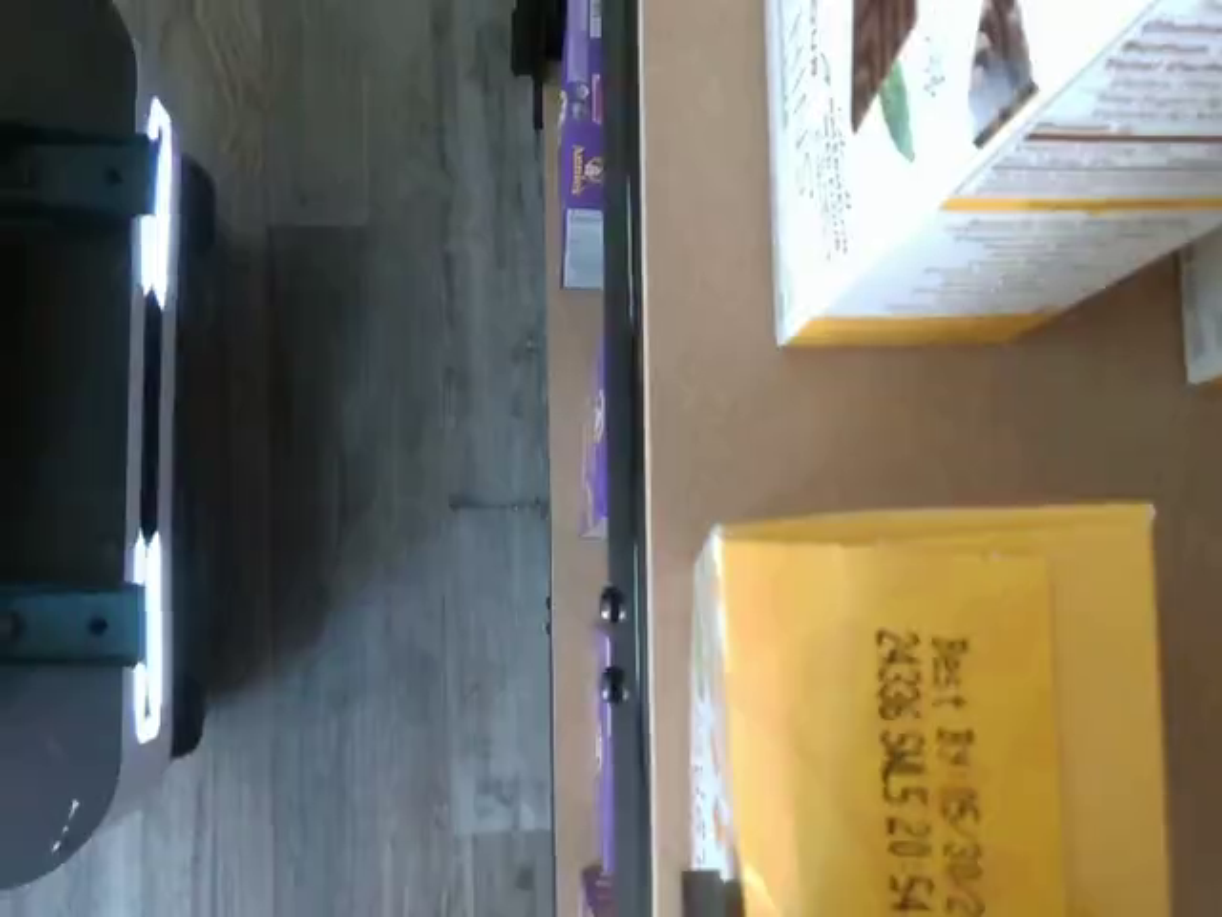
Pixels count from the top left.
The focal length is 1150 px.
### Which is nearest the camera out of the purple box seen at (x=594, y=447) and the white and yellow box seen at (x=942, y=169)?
white and yellow box

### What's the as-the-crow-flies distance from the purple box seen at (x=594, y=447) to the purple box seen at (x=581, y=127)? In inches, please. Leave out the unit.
8.0

